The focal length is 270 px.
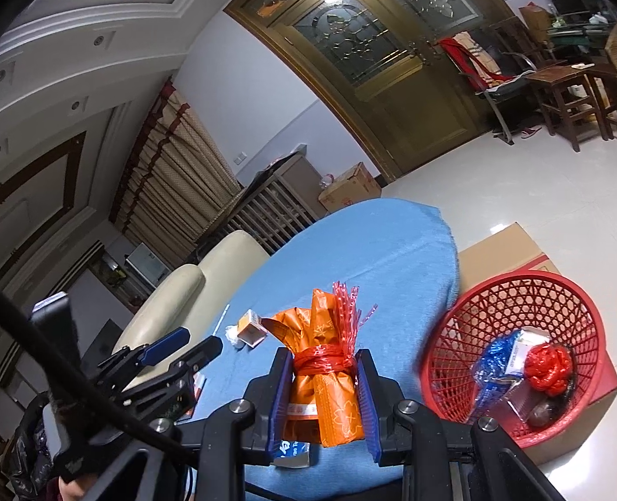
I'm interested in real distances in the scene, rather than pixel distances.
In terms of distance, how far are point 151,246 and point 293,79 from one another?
11.917 ft

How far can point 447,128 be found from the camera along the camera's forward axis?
2153 millimetres

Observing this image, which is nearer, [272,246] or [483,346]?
[483,346]

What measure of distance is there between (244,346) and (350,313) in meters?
0.546

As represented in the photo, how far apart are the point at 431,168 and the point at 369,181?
0.613 metres

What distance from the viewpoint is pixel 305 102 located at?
95.09 inches

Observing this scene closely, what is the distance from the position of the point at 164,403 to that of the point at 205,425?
0.094 meters

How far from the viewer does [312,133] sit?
2595mm

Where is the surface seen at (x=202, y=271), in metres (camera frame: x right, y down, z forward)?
(-0.451, 0.083, 1.085)

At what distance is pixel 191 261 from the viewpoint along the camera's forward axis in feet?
12.947

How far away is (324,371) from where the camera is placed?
0.321 feet

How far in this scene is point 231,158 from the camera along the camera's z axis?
9.883 ft

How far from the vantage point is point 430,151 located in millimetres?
2340

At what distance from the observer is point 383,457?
5.5 centimetres

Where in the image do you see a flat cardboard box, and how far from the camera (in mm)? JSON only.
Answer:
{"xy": [509, 251], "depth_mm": 456}

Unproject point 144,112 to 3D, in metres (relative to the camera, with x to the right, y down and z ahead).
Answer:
(-2.106, -1.854, 2.676)

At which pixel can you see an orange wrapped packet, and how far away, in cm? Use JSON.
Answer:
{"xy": [327, 396], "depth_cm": 9.0}

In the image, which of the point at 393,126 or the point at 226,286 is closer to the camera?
the point at 226,286
